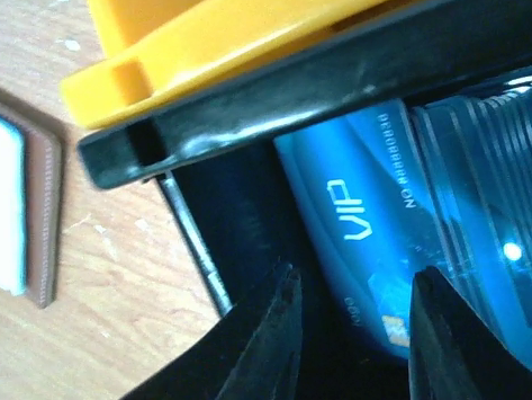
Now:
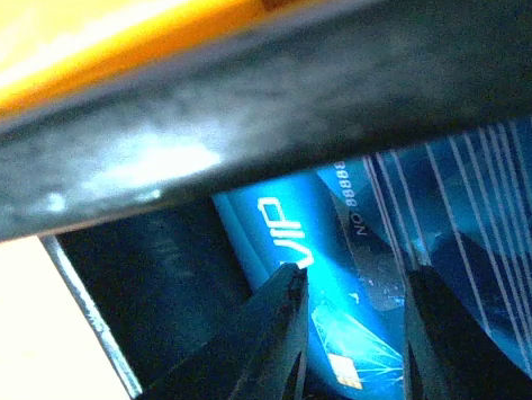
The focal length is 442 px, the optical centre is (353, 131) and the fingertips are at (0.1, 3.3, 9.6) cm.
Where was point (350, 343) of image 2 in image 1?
[400, 304]
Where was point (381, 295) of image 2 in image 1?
[426, 259]
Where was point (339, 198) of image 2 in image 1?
[392, 177]
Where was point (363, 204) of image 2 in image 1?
[412, 181]
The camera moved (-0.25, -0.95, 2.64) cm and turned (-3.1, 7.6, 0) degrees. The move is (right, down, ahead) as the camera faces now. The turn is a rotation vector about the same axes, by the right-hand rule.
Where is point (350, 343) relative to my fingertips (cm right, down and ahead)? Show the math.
Match in image 1: (400, 304)
Lens distortion: small
With the camera's turn undone = (400, 304) rotated by (3.1, -7.6, 0) degrees = (341, 276)
Disparity in y = 276 - 343 = -67 px
Pixels from centre = 276 - 131 = 145 px
Depth = (focal length * move down - pixels from centre * move ahead) / disparity = (442 * (-0.95) - 145 * 2.64) / (-67) = (-419.9 - 382.8) / (-67) = -802.7 / (-67) = 12.0 cm
Right of the camera = (x - centre x) * depth / focal length = (350 - 353) * 12.0 / 442 = -0.1 cm
Down from the camera = (y - centre y) * depth / focal length = (343 - 131) * 12.0 / 442 = 5.8 cm
From the fingertips = (right, down, depth) - fingertips = (-0.1, 5.8, 12.0) - (0.1, 3.3, 9.6) = (-0.2, 2.5, 2.4) cm
Would closing now pinch that exact spot? no
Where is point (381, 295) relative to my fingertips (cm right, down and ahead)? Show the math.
Match in image 1: (426, 259)
Lens distortion: small
With the camera's turn undone = (426, 259) rotated by (3.1, -7.6, 0) degrees = (366, 232)
Disparity in y = 232 - 295 = -63 px
Pixels from centre = 232 - 131 = 101 px
Depth = (focal length * move down - pixels from centre * move ahead) / disparity = (442 * (-0.95) - 101 * 2.64) / (-63) = (-419.9 - 266.64) / (-63) = -686.54 / (-63) = 10.9 cm
Right of the camera = (x - centre x) * depth / focal length = (381 - 353) * 10.9 / 442 = 0.7 cm
Down from the camera = (y - centre y) * depth / focal length = (295 - 131) * 10.9 / 442 = 4.0 cm
From the fingertips = (right, down, depth) - fingertips = (0.7, 4.0, 10.9) - (0.1, 3.3, 9.6) = (0.6, 0.7, 1.3) cm
Would closing now pinch that exact spot? maybe
